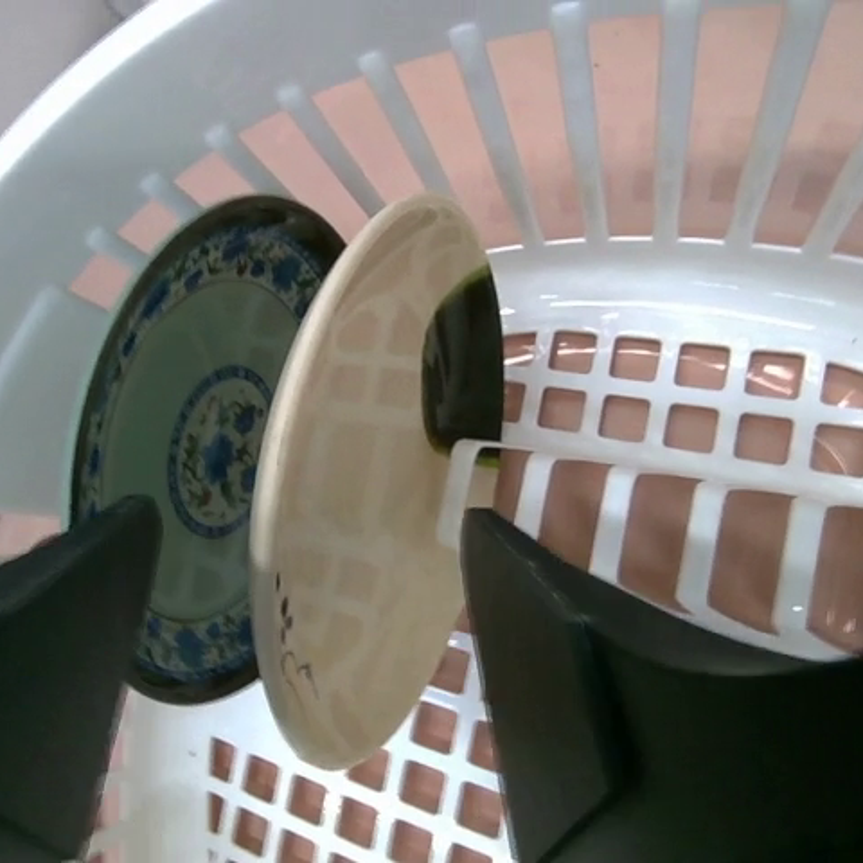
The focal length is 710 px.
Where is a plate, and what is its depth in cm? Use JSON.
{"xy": [204, 328], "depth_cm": 19.9}
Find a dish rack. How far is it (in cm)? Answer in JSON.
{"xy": [691, 153], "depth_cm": 18.2}
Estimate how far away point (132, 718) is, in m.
0.288
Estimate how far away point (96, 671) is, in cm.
11.3
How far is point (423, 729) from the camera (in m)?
0.260
